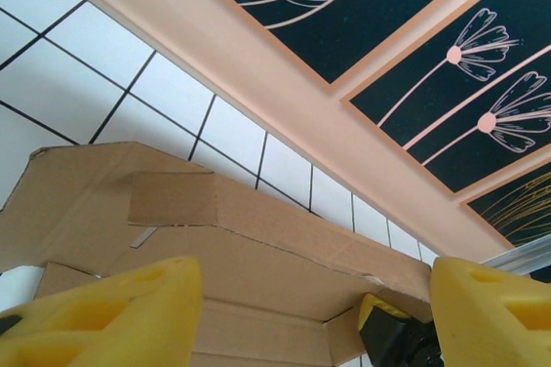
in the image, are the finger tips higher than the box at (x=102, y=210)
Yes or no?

No.

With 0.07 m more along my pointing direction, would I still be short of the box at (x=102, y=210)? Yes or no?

yes

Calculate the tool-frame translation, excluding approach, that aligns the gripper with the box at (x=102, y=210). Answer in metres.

It's 0.14 m to the left and 0.09 m down.

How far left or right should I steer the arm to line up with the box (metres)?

Something like 0.14 m to the left.

